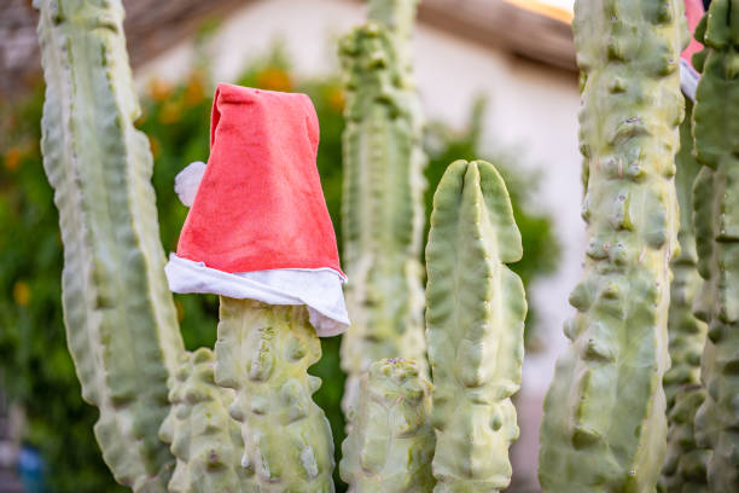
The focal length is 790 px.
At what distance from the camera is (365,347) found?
3.20 feet

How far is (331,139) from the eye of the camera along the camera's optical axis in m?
1.89

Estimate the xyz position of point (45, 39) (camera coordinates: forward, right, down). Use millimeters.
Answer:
(821, -336, -215)

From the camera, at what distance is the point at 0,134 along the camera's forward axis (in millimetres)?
2109

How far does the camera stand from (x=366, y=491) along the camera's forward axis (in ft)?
1.95

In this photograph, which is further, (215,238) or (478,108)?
(478,108)

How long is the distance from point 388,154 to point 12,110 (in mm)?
1502

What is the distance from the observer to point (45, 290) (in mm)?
1814

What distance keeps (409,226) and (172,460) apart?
41 centimetres

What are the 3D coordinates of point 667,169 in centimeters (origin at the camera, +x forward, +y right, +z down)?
(60, 23, -6)

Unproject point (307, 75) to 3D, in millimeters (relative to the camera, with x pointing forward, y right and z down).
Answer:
(2277, -179, -492)

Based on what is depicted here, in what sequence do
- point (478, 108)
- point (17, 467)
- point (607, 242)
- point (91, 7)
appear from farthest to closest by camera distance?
point (17, 467) → point (478, 108) → point (91, 7) → point (607, 242)

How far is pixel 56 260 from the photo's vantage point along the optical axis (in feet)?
6.08

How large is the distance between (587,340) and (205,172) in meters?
0.33

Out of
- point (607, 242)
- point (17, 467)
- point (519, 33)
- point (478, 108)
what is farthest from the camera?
point (519, 33)

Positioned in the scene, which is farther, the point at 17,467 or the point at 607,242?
the point at 17,467

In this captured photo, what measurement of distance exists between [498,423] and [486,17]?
8.75ft

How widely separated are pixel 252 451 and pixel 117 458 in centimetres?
21

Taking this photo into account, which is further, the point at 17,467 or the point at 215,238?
the point at 17,467

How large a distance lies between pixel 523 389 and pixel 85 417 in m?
1.76

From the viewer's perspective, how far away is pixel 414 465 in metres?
0.60

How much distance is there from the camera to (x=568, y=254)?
3396 mm

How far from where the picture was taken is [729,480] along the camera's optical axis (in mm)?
599
